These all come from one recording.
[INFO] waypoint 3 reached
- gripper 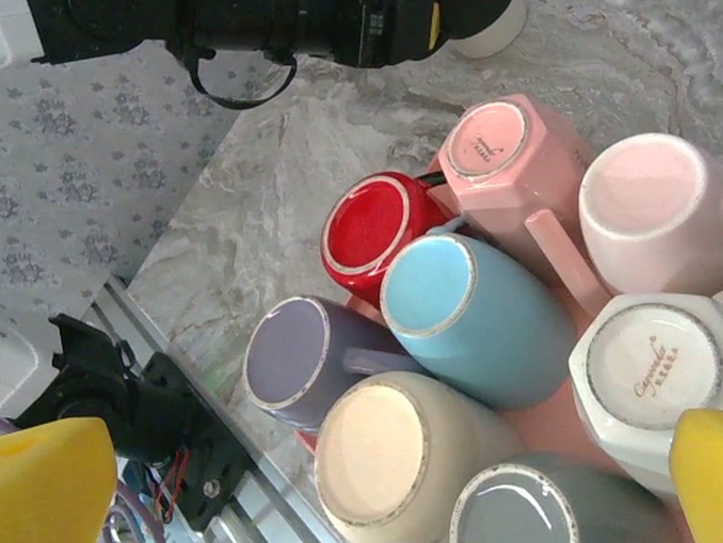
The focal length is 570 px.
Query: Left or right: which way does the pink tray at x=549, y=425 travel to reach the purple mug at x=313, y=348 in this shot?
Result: left
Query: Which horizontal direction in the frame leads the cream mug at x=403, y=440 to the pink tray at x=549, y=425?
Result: right
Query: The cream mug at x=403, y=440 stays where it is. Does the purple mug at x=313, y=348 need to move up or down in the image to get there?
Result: down
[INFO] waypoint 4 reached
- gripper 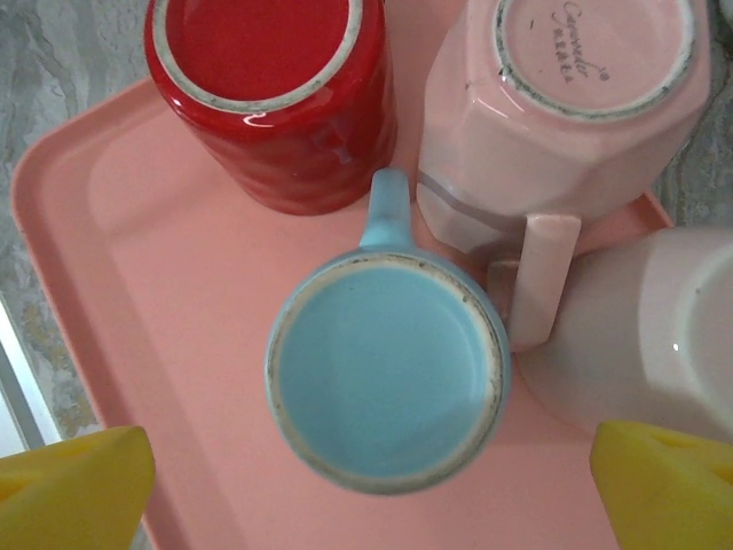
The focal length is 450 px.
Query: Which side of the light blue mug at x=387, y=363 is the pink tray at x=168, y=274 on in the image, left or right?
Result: left
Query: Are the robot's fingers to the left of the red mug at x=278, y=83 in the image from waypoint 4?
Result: No
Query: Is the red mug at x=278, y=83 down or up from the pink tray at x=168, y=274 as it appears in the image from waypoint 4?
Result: up
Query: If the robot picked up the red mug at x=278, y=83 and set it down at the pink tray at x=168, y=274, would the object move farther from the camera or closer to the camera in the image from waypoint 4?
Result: farther
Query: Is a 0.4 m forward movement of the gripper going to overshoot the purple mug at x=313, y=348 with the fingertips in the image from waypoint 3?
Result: Yes
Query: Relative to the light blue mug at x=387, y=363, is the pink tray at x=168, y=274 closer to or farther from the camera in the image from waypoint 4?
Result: farther
